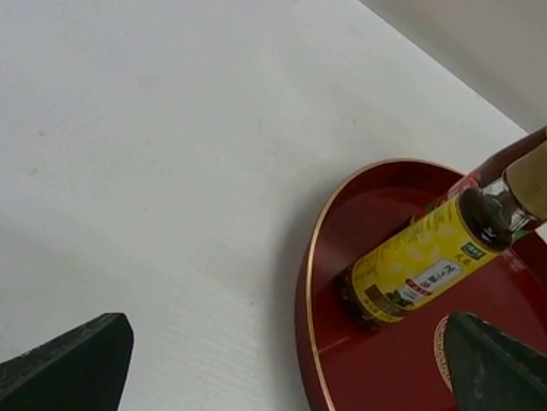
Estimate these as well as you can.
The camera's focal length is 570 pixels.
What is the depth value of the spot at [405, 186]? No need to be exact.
~43 cm
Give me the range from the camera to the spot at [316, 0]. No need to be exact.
~53 cm
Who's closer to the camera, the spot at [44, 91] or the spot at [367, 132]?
The spot at [44, 91]
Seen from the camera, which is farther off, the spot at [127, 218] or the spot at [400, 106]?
The spot at [400, 106]
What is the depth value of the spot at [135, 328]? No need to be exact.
~27 cm
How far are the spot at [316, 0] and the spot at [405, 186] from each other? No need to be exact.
~20 cm
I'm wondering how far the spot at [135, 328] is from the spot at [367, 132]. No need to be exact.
~26 cm
